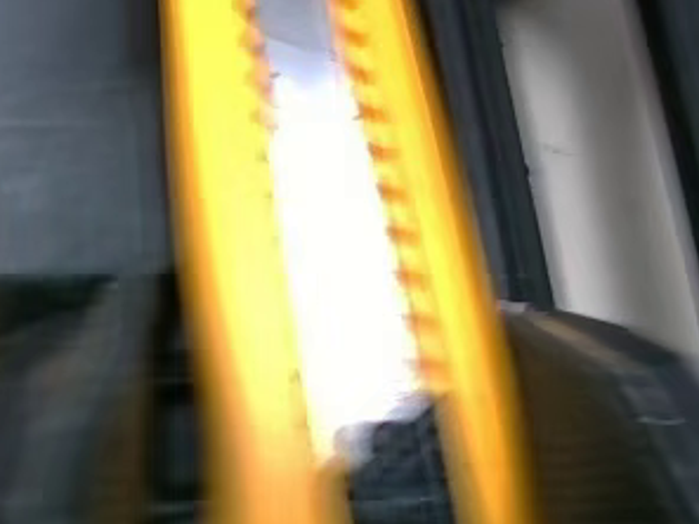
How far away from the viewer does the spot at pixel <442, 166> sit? Its depth is about 0.099 metres.
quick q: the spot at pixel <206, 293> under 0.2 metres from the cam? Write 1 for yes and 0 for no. 1
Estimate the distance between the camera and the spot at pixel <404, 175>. The depth is 0.096 metres.
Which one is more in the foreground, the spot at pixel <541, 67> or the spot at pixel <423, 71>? The spot at pixel <423, 71> is nearer the lens.
